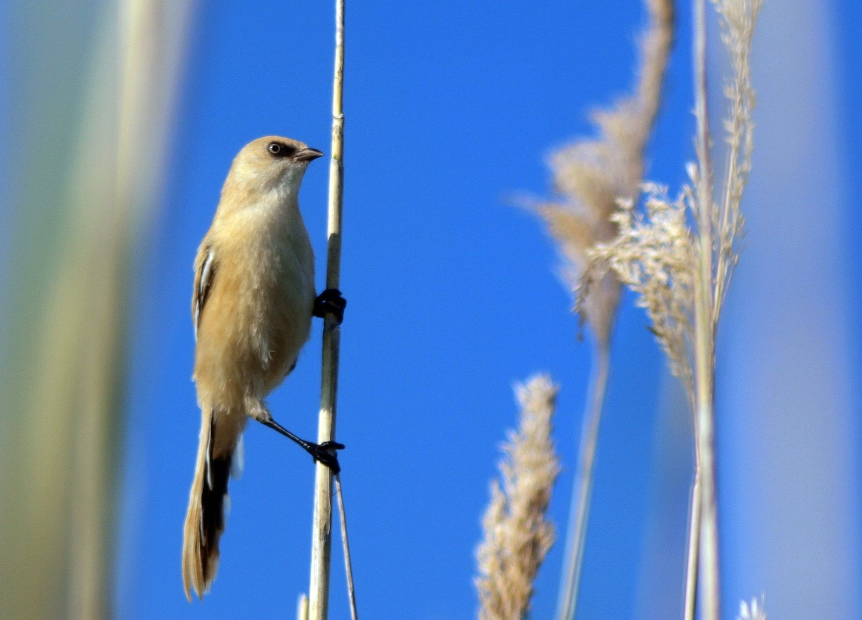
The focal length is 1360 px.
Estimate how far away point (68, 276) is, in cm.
21.7
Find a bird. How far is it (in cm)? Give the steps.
Pixel: (248, 329)
Edge pixels: (199, 598), (282, 139)
Span in pixels = √((282 - 199)² + (598 - 139)²) = 466 px
Real span ≈ 15.3 cm
Depth = focal length · real span / span in pixels = 1360 · 15.3 / 466 = 44.7 cm
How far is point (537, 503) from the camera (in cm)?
33.8
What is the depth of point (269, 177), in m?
0.45
